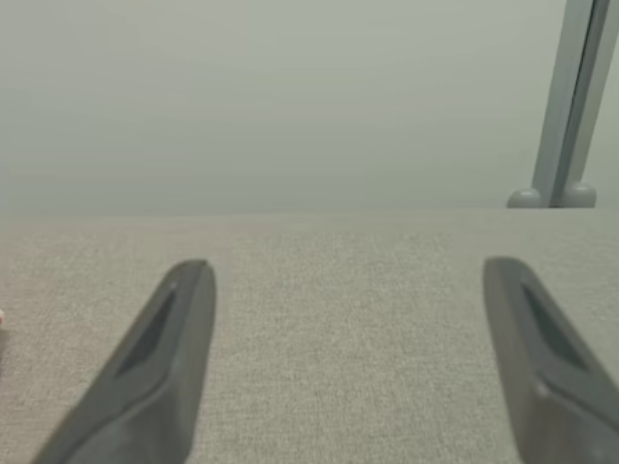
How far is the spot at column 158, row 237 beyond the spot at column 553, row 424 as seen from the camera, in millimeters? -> 376
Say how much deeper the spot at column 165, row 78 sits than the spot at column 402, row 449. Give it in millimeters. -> 433
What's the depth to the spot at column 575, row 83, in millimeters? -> 737
